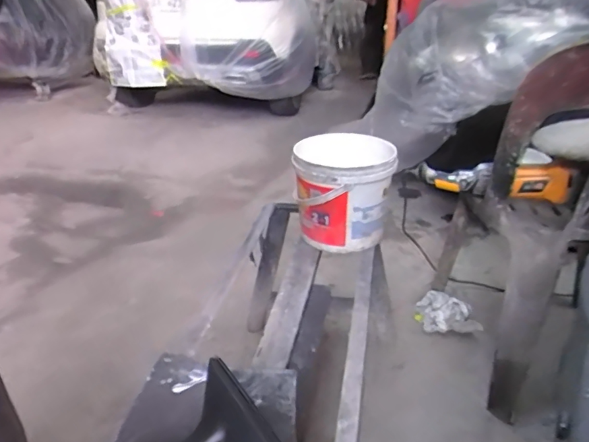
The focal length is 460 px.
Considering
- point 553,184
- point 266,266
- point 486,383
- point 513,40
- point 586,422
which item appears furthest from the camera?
point 513,40

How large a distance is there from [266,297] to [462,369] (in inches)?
19.59

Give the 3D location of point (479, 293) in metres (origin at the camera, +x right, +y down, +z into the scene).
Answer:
(0.545, 0.215, 1.366)

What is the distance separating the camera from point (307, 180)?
2.769 ft

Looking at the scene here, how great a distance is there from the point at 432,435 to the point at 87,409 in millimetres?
780

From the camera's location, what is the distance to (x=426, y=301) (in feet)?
4.043

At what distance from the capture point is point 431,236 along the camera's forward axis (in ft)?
5.415

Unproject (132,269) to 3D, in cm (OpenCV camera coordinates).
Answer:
(-58.2, 17.5, 166.7)

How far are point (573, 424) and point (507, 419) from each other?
24.92 inches

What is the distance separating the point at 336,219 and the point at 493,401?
20.58 inches

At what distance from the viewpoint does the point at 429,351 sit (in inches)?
45.39

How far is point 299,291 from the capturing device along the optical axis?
796 mm

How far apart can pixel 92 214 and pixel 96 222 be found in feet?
0.510

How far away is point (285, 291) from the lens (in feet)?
2.629

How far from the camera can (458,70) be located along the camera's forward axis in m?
1.442

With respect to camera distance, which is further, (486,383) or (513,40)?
(513,40)

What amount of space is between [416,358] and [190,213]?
3.936 feet

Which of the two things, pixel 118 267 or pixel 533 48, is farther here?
pixel 118 267

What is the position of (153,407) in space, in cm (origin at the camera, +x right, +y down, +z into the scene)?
(-17.5, 23.0, 57.2)

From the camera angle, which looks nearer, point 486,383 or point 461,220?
point 486,383

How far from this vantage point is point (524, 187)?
0.951 metres

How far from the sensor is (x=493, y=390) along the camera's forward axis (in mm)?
977

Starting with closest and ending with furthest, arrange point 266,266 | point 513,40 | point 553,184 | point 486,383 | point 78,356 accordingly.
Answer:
point 553,184 < point 486,383 < point 266,266 < point 78,356 < point 513,40
